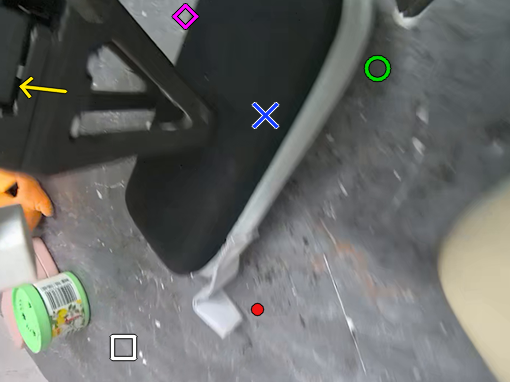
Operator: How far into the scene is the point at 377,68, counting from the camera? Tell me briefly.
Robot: Maybe 166 millimeters.
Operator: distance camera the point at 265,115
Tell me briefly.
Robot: Close to 162 millimeters.
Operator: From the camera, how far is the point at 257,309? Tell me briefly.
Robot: Maybe 240 millimeters.
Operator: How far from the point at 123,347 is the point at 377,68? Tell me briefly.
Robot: Estimated: 341 millimeters.
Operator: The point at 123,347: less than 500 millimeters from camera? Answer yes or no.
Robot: yes
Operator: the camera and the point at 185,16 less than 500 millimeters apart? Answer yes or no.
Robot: yes
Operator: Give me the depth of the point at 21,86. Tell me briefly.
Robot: Maybe 118 millimeters.
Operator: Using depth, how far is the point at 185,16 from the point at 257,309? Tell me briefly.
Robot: About 181 millimeters.
